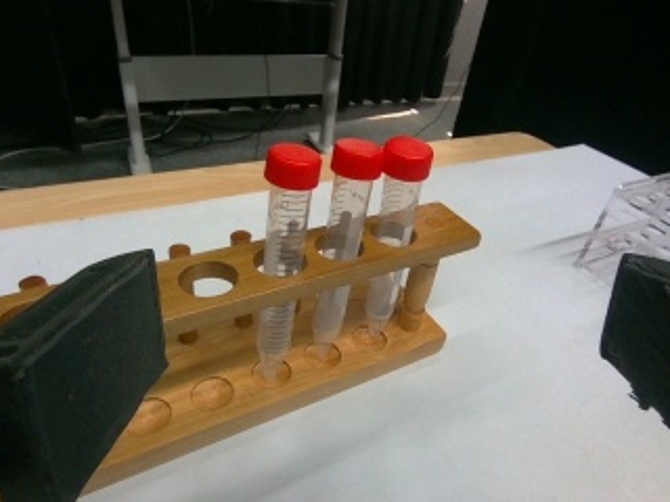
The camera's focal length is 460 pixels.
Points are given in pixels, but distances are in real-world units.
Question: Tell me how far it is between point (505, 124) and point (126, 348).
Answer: ~158.9 cm

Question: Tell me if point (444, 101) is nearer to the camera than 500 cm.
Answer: yes

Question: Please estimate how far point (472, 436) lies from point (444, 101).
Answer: ~268.8 cm

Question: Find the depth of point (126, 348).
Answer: ~7.5 cm

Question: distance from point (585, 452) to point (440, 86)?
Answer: ~264.8 cm

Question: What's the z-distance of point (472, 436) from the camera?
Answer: ~23.2 cm

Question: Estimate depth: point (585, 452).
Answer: ~23.1 cm

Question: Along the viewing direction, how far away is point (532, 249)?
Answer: ~38.3 cm

